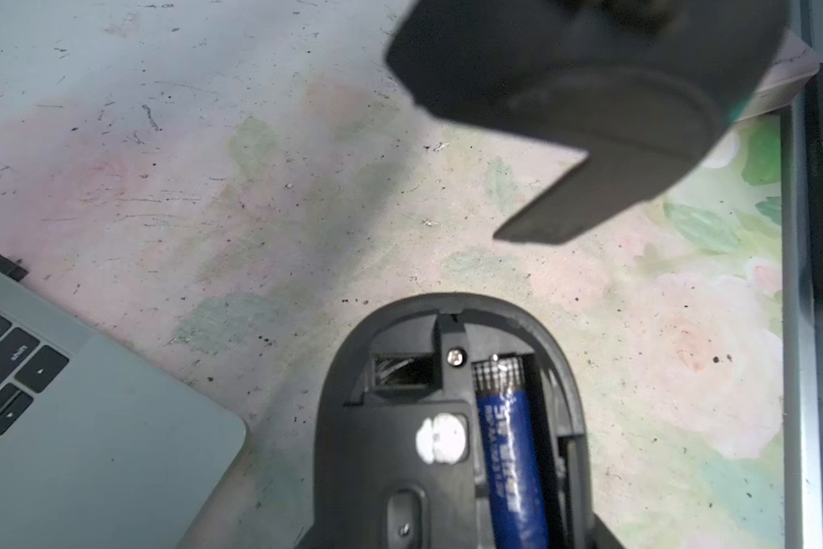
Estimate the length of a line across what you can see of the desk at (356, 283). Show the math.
True size ~ 40.4 cm
Edge pixels: (26, 283), (780, 283)
Size in the image = 780 - 26 = 754 px
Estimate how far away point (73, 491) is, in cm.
15.0
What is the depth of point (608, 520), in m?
0.159
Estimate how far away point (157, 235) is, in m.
0.204
